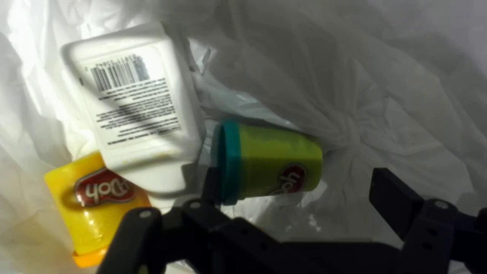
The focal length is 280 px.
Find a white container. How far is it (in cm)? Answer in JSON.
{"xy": [127, 67], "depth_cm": 13.5}
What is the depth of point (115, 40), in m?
0.13
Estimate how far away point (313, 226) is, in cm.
20.0
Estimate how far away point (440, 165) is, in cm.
18.2
